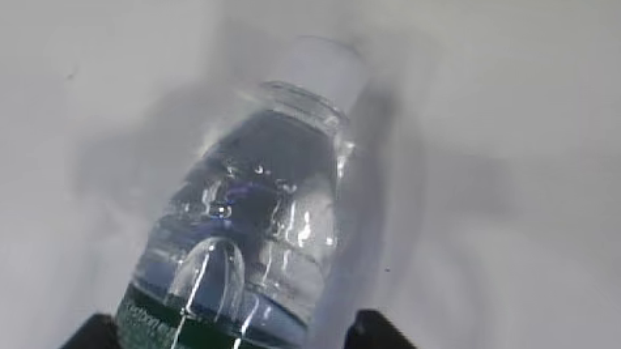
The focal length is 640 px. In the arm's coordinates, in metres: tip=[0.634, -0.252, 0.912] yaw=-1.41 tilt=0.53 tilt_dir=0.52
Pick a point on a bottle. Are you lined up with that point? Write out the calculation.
Bottle: pixel (212, 318)
Where the gripper would land: (271, 296)
Gap right in the picture ≈ -0.016 m
Gap up in the picture ≈ -0.005 m
Picture right, in the arm's axes = (cos(yaw), sin(yaw)) = (cos(-1.41), sin(-1.41)) = (0.160, -0.987)
Picture up, in the arm's axes = (-sin(yaw), cos(yaw)) = (0.987, 0.160)
Move = gap right × picture right + gap up × picture up = -0.016 × (0.160, -0.987) + (-0.005) × (0.987, 0.160) = (-0.007, 0.015) m
Target = tip + move = (0.634, -0.252) + (-0.007, 0.015) = (0.627, -0.237) m
Length of the move = √((-0.007)² + 0.015²) = 0.017 m
Lined up (within 0.02 m)? 0.017 < 0.02, so yes
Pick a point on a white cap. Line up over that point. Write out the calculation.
White cap: pixel (323, 67)
Where the gripper would land: (271, 296)
Gap right in the picture ≈ 0.016 m
Gap up in the picture ≈ 0.073 m
Picture right, in the arm's axes = (cos(yaw), sin(yaw)) = (cos(-1.41), sin(-1.41)) = (0.160, -0.987)
Picture up, in the arm's axes = (-sin(yaw), cos(yaw)) = (0.987, 0.160)
Move = gap right × picture right + gap up × picture up = 0.016 × (0.160, -0.987) + 0.073 × (0.987, 0.160) = (0.075, -0.004) m
Target = tip + move = (0.634, -0.252) + (0.075, -0.004) = (0.709, -0.256) m
Length of the move = √(0.075² + (-0.004)²) = 0.075 m
Lined up before the move (within 0.02 m)? 0.075 ≥ 0.02, so no
